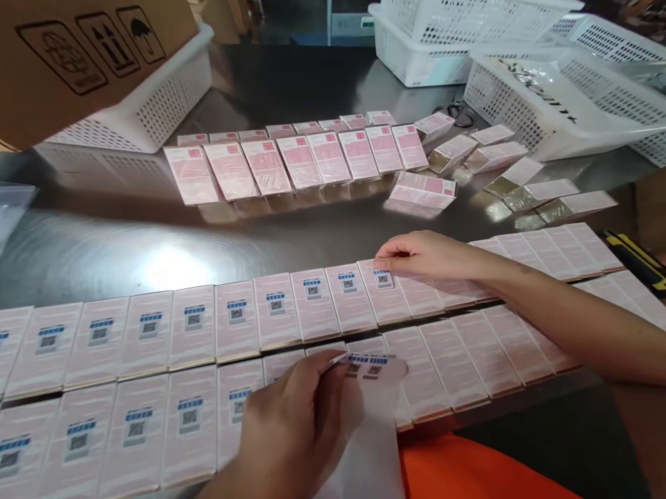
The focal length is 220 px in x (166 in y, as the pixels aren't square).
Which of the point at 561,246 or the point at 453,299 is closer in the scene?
the point at 453,299

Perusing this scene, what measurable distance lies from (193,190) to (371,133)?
12.07 inches

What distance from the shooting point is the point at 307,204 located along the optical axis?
41.0 cm

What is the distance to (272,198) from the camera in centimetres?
38.9

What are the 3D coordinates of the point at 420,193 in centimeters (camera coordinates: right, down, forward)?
(14.7, -12.5, 35.3)

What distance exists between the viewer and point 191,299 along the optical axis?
0.257 metres

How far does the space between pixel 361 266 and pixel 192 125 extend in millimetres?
550

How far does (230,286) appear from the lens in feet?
0.867

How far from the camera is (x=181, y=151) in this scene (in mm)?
309

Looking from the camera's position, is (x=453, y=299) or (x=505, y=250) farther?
(x=505, y=250)

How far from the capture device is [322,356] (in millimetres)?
185

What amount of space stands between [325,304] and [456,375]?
0.550ft

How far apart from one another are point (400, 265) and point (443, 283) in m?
0.079

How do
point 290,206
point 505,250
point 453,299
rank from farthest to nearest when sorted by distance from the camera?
point 290,206
point 505,250
point 453,299

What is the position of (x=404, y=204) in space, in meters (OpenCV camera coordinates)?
(0.134, -0.111, 0.396)

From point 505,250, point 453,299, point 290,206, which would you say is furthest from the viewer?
point 290,206

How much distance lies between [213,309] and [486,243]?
368 millimetres

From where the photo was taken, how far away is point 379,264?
256mm

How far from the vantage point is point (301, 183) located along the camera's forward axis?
35.0 centimetres

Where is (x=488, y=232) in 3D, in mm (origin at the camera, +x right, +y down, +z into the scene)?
(335, -49, 448)

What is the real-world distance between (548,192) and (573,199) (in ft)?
0.145

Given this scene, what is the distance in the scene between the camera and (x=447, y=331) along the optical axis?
24.5 centimetres
